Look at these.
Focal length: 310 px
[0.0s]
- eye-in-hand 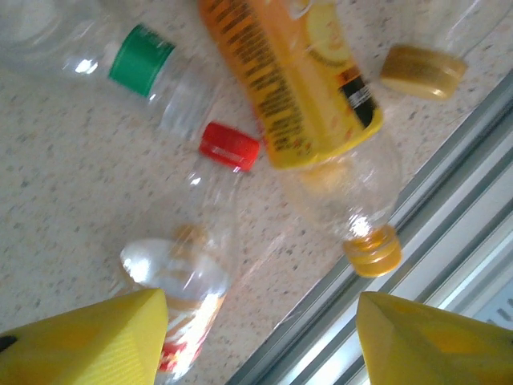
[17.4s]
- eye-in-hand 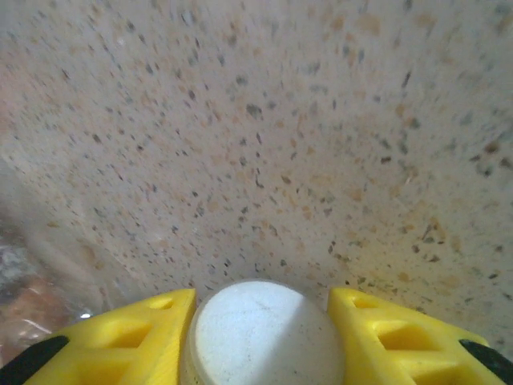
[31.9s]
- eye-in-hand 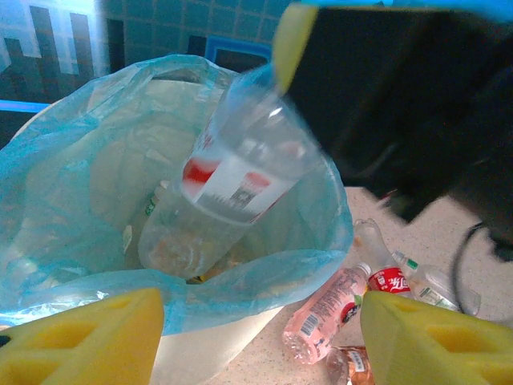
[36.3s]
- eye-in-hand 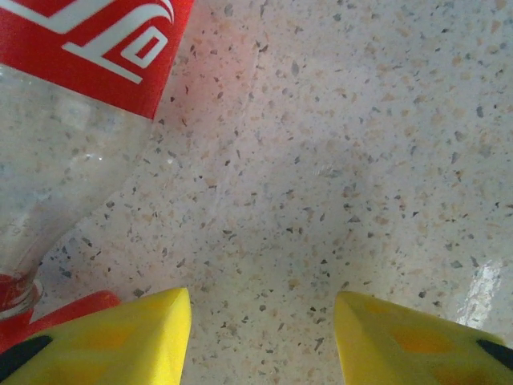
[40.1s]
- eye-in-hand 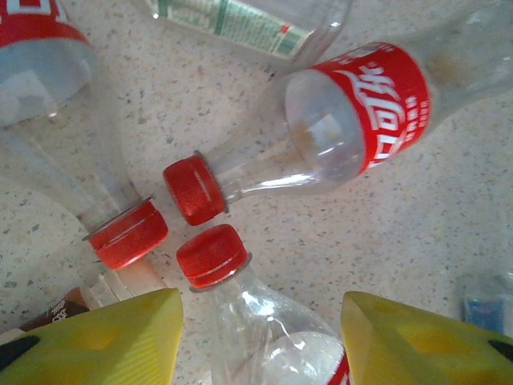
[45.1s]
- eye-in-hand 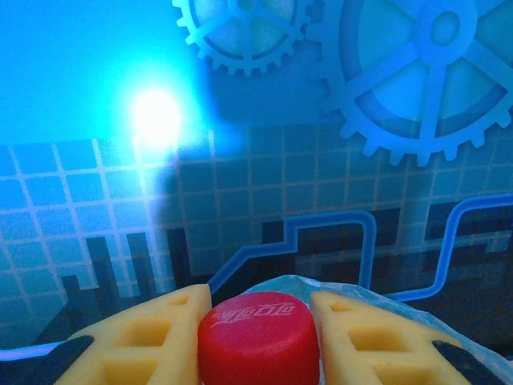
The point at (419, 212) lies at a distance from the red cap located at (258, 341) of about 38 centimetres.
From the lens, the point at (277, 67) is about 30 centimetres away.
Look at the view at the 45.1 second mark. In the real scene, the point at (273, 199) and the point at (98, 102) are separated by 20 centimetres, point to point.
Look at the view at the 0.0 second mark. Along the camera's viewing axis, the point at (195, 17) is 17 centimetres out.
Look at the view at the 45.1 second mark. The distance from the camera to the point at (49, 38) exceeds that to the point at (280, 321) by 18 centimetres.
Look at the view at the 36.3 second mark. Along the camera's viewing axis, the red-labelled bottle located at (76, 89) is 7 centimetres out.
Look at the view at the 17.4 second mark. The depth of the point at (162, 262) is 13 centimetres.
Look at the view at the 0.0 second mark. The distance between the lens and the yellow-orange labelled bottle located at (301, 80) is 13 centimetres.
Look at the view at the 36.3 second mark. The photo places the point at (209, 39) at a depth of 11 centimetres.
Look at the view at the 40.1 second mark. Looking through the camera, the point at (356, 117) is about 14 centimetres away.
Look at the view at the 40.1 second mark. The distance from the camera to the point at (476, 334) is 6 centimetres.
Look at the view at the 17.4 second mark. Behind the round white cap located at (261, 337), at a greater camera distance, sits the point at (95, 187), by 6 centimetres.
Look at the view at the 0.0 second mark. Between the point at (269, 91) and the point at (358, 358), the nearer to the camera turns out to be the point at (269, 91).
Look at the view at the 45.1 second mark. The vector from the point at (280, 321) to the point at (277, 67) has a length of 27 centimetres.
